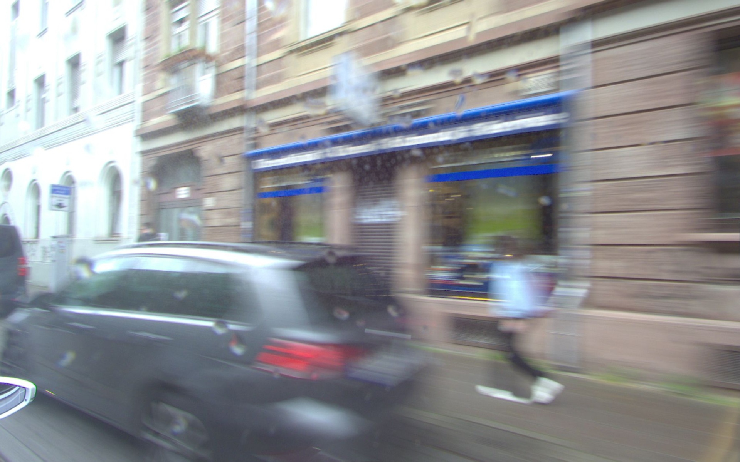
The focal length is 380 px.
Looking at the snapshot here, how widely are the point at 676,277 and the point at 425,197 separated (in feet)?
10.1

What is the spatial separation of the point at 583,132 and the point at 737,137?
1414 millimetres

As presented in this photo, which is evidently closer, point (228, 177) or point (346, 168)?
point (346, 168)

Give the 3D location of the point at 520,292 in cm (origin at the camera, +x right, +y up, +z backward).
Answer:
(134, -47, -338)

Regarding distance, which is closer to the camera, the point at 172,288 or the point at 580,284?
the point at 172,288

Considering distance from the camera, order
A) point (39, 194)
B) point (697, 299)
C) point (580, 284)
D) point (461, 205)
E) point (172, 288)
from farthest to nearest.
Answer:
point (39, 194) → point (461, 205) → point (580, 284) → point (697, 299) → point (172, 288)

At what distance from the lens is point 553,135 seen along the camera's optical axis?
15.5 feet

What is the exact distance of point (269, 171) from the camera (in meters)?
7.41

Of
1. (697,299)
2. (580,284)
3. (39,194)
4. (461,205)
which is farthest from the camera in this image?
(39,194)

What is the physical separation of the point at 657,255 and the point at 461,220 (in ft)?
22.8

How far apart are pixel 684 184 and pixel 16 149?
21.1 meters

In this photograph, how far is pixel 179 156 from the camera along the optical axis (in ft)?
30.2

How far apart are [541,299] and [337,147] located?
4.05 meters

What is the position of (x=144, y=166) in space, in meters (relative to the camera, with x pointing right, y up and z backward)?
(-5.76, 1.76, -9.64)

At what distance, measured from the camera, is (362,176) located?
6473 mm

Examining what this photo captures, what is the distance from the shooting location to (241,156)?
762cm

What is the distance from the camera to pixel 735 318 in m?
3.65

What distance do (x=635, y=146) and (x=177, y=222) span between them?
9.18 m

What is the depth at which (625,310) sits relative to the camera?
4118mm

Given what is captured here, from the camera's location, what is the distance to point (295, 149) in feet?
22.3

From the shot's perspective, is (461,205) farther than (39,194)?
No

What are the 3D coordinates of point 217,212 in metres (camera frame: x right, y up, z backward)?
(-3.21, 0.51, -7.95)

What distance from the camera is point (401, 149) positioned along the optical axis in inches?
223
